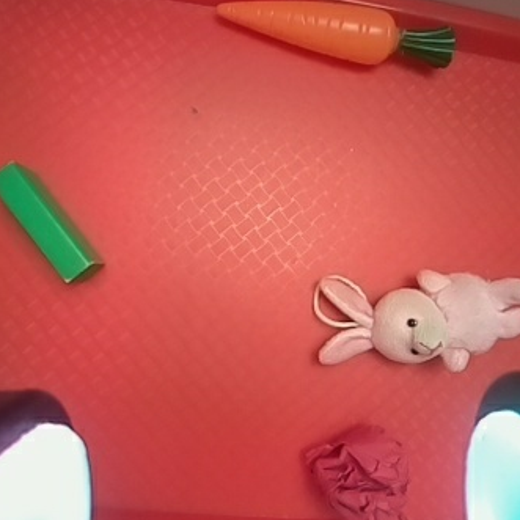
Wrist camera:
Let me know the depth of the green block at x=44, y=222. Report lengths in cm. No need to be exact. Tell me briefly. Looking through the camera, the green block at x=44, y=222 is about 24 cm away.
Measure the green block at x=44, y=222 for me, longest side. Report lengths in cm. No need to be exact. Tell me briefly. Judging from the image, the green block at x=44, y=222 is about 6 cm long.
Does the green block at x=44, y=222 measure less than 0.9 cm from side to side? no
